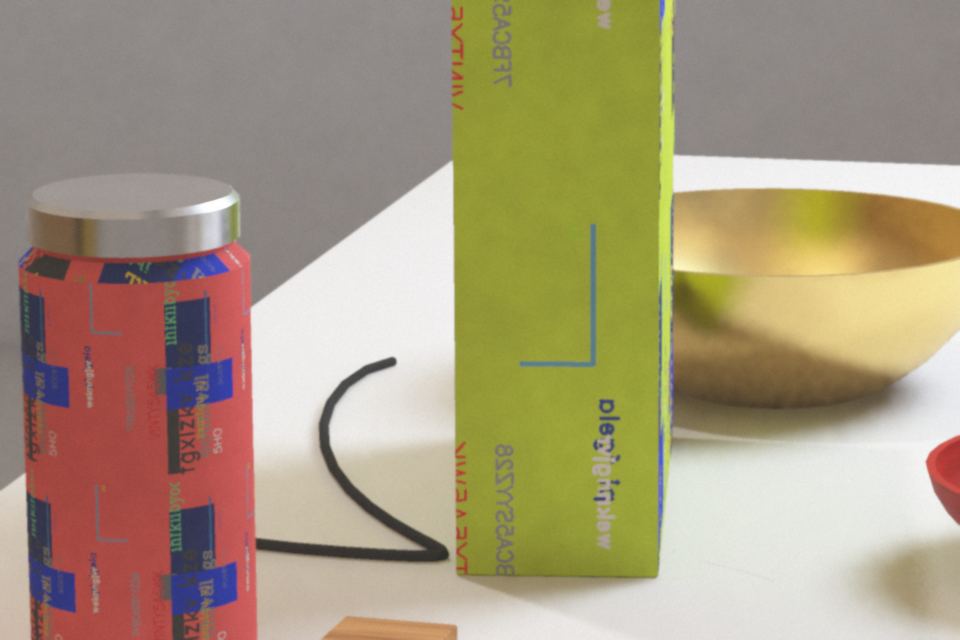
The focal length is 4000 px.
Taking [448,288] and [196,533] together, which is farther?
[448,288]

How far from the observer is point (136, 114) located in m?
4.553

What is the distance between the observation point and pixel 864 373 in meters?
1.466

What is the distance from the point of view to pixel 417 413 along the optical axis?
1.487 m

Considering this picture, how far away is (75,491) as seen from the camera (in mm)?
1147

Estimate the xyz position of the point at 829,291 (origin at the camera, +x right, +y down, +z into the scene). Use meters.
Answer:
(0.125, -0.010, 1.434)

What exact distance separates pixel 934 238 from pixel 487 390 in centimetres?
34.7

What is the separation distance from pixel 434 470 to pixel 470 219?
0.177 m

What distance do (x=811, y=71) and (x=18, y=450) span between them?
3.597 feet

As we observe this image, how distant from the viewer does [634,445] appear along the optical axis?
1264 millimetres

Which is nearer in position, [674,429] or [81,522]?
[81,522]

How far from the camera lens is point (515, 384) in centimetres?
126.3

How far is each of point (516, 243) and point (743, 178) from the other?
2.288 ft

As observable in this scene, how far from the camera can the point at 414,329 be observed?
63.92 inches

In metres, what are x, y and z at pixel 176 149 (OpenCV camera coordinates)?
(-0.347, -0.195, 4.569)

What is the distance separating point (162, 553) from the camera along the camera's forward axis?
3.766ft

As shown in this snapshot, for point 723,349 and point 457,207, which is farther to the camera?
point 723,349

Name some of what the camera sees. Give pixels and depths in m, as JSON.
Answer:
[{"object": "bowl", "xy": [808, 316], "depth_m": 1.437}]
